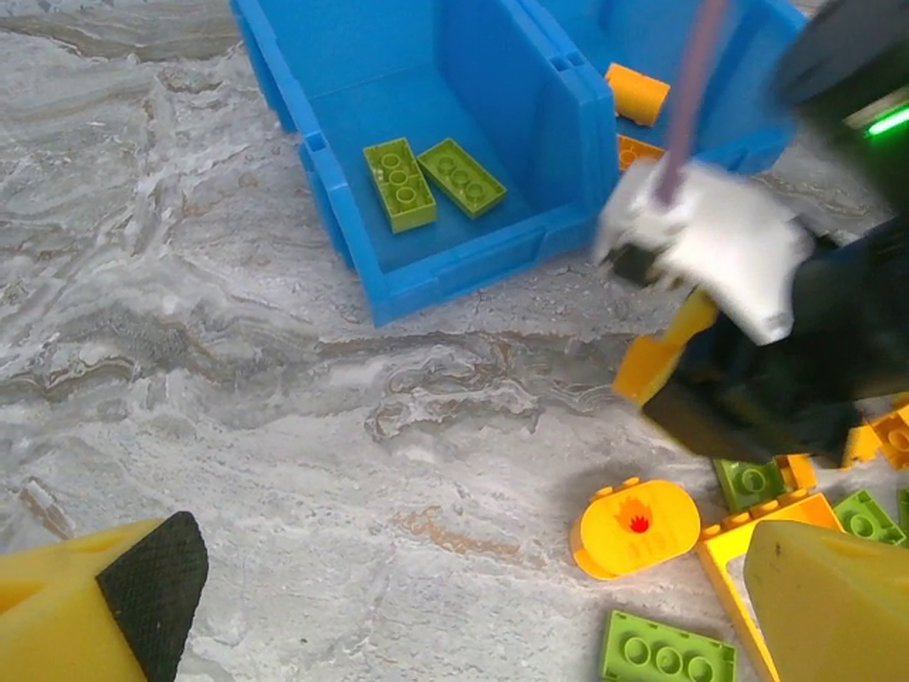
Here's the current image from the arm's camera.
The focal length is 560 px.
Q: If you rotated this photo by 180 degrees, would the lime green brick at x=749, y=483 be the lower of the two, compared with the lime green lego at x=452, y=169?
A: no
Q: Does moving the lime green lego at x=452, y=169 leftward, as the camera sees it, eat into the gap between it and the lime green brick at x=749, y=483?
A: no
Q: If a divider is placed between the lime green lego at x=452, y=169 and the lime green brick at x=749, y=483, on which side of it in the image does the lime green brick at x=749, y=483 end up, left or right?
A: right
